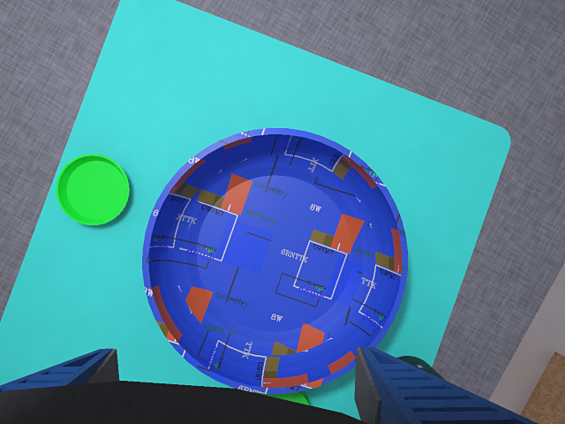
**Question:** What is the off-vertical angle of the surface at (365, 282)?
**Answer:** 45°

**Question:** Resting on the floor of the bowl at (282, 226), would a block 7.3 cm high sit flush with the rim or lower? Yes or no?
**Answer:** no

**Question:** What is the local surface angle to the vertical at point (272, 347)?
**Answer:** 45°

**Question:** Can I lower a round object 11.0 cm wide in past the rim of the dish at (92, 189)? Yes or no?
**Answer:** no

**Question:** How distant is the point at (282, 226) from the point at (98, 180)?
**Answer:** 15.3 cm

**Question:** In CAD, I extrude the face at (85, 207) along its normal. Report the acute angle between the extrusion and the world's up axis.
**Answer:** 0°

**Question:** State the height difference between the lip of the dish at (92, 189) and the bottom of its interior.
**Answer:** 0.7 cm

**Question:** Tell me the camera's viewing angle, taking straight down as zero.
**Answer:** 3°

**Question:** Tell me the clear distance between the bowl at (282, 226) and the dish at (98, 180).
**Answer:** 4.3 cm

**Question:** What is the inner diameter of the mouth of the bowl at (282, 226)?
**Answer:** 17.5 cm

